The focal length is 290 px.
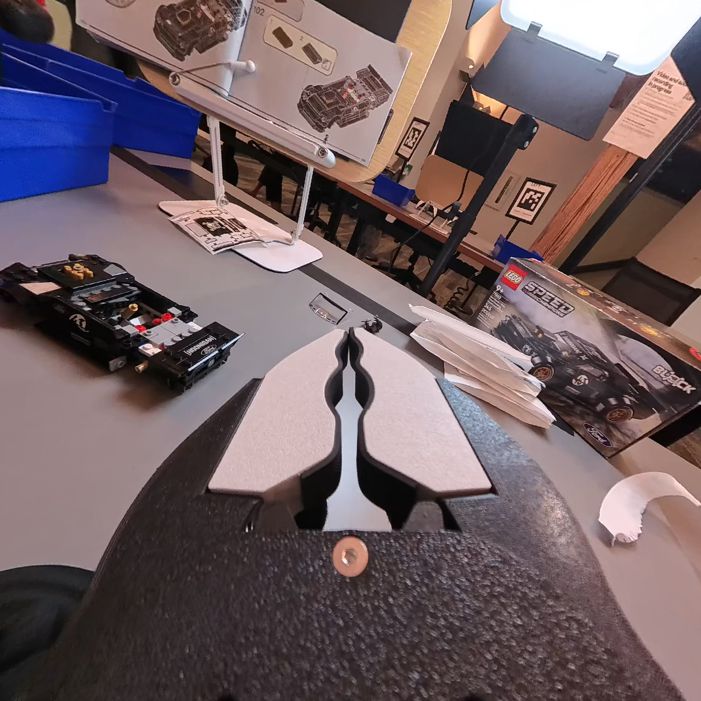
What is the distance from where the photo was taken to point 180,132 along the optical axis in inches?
25.67

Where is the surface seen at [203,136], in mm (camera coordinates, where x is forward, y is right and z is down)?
(3227, -1613, -2354)

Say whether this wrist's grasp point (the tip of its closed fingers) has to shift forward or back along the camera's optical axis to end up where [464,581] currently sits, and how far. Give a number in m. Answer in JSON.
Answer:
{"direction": "back", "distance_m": 0.098}

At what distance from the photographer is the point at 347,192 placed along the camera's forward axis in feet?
6.319

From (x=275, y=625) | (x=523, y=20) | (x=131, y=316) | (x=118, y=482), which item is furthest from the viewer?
(x=523, y=20)

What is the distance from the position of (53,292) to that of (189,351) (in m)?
0.100

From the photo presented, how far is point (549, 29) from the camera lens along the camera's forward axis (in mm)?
375

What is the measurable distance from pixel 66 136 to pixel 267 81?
0.238 m

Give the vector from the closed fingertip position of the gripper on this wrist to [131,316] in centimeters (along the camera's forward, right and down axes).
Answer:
(10.1, -18.2, -2.0)

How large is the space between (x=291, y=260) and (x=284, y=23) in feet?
0.869

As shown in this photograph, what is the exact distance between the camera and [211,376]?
0.235m

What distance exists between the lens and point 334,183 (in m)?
1.818

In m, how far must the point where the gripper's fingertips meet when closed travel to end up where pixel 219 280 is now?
0.268

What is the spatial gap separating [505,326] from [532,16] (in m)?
0.395

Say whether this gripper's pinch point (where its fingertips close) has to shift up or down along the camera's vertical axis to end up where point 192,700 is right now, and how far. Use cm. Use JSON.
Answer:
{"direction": "down", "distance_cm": 5.2}

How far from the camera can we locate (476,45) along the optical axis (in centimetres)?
362.0

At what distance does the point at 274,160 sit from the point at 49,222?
182.1 centimetres

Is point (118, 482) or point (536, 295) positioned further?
point (536, 295)

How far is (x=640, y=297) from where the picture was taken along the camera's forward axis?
1959mm

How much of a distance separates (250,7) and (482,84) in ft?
1.017

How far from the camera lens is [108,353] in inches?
7.97

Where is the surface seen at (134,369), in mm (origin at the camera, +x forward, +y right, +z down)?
(212, -156, 14)

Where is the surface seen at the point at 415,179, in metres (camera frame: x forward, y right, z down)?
(4.454, 0.987, -2.585)

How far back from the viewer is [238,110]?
13.77 inches

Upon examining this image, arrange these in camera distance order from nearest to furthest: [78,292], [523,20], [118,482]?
[118,482]
[78,292]
[523,20]

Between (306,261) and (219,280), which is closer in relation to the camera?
(219,280)

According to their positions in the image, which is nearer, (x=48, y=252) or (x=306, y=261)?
(x=48, y=252)
